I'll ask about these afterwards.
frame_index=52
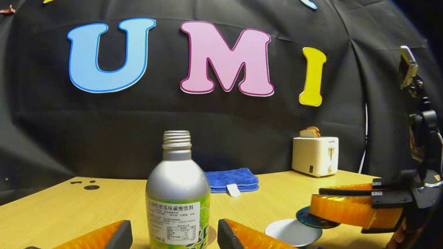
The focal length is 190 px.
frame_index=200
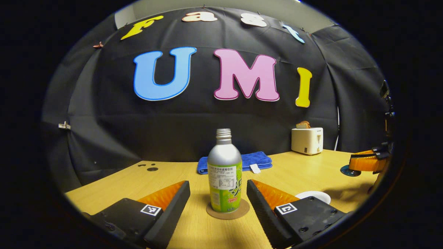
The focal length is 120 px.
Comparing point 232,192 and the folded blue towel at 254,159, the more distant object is the folded blue towel at 254,159.
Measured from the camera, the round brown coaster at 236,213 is 18.5 cm away.
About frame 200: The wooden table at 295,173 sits 34.4 cm from the camera.
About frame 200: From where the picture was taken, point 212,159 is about 19.4 cm away.
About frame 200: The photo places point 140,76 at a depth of 40.7 cm.
